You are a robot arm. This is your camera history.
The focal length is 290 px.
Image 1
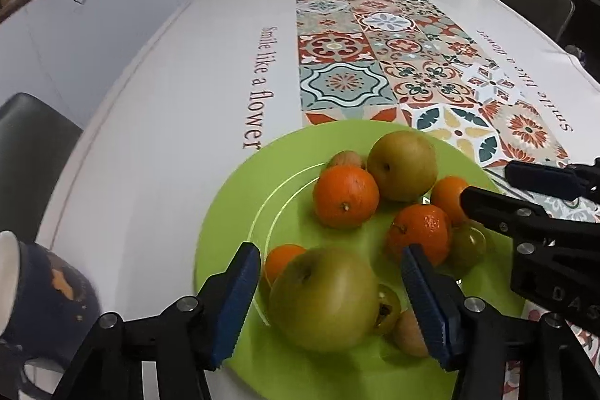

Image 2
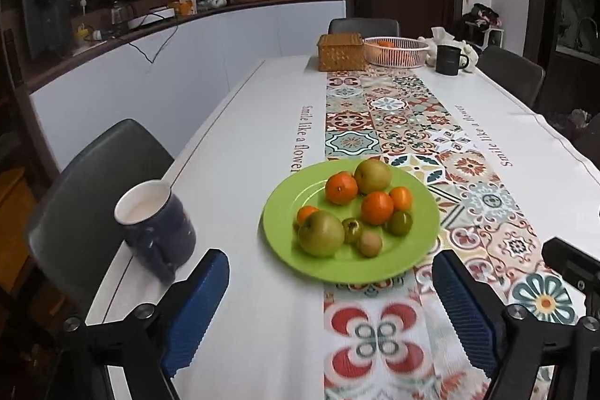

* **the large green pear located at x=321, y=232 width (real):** 2 inches
